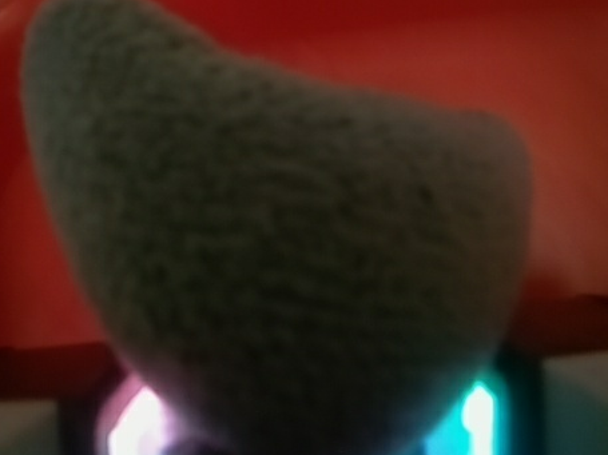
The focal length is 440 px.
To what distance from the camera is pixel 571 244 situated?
0.077 meters

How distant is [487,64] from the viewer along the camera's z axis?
0.079 m

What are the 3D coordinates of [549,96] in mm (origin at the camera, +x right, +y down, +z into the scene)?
(45, -24, 79)

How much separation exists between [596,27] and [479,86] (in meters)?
0.026

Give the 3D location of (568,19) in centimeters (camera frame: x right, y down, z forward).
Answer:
(5.0, -3.9, 7.9)

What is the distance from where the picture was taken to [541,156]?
0.078 meters

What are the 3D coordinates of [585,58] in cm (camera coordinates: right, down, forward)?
(5.3, -3.1, 7.8)

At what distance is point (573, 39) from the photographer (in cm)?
7.9

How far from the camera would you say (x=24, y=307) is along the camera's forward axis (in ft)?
0.270

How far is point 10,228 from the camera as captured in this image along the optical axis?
8.3 centimetres

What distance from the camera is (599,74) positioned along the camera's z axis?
78 mm

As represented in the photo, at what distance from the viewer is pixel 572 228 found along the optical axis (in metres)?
0.077

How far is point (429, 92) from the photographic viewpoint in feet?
0.262
